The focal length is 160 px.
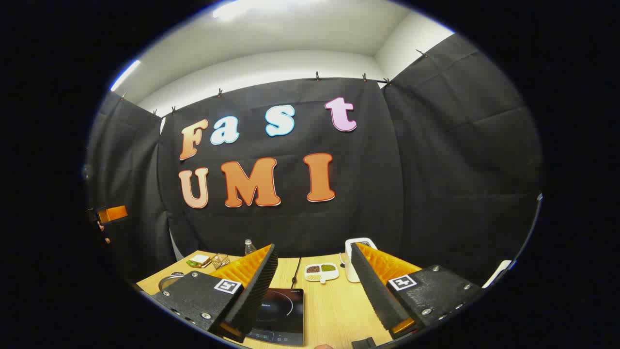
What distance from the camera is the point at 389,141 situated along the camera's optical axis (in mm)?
931

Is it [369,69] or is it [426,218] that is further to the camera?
[369,69]

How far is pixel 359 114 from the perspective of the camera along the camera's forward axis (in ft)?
3.112

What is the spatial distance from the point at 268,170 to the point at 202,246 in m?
0.861

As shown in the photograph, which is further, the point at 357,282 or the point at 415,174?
the point at 415,174

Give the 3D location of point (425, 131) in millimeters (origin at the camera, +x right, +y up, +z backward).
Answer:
(713, 328, -732)

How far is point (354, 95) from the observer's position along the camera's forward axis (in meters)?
0.964

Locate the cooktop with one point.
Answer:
(281, 309)

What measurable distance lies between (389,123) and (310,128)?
1.866 ft

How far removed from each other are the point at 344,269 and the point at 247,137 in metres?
1.009

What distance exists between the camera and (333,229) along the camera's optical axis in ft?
2.894

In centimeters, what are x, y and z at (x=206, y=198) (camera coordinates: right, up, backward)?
(-70.4, -15.2, -86.1)

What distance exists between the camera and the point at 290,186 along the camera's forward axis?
0.893 metres

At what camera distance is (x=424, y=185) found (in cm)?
76.1

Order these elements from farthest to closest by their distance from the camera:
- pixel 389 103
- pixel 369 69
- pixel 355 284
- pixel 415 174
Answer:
pixel 369 69, pixel 389 103, pixel 415 174, pixel 355 284

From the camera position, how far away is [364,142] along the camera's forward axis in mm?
924

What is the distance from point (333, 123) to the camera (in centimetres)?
93.0

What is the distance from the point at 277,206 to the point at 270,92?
0.904 metres
